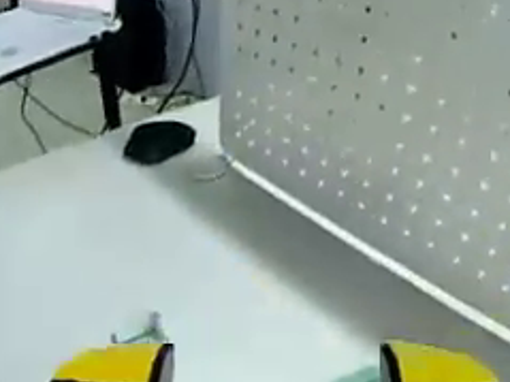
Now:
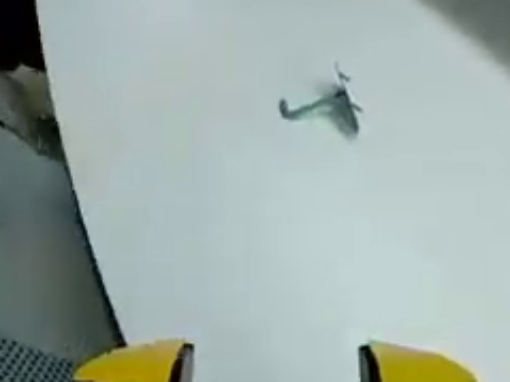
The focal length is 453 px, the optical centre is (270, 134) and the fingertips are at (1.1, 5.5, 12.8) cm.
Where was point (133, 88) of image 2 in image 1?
[1, 321]
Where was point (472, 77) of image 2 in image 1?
[263, 300]
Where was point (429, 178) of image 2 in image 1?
out of view
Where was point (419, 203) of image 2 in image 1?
out of view
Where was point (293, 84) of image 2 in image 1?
[120, 319]
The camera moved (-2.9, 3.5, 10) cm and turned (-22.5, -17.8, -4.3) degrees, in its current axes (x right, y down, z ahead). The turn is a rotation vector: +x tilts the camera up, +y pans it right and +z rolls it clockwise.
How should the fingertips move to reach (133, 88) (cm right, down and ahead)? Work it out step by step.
Same point in image 1: (1, 321)
Lens distortion: too large to triangulate
Depth by eye ≈ 30.1 cm
Right of the camera ≈ -9.5 cm
Down from the camera ≈ -3.2 cm
From the fingertips = (right, down, depth) - fingertips = (-9.5, -3.2, 30.1) - (1.1, 5.5, 12.8) = (-10.6, -8.7, 17.3) cm
Is that point where the fingertips would close? no
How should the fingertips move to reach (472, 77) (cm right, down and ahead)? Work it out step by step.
Same point in image 1: (263, 300)
Lens distortion: too large to triangulate
Depth by eye ≈ 28.5 cm
Right of the camera ≈ 13.7 cm
Down from the camera ≈ -3.9 cm
From the fingertips = (right, down, depth) - fingertips = (13.7, -3.9, 28.5) - (1.1, 5.5, 12.8) = (12.6, -9.4, 15.7) cm
Is that point where the fingertips would close? no
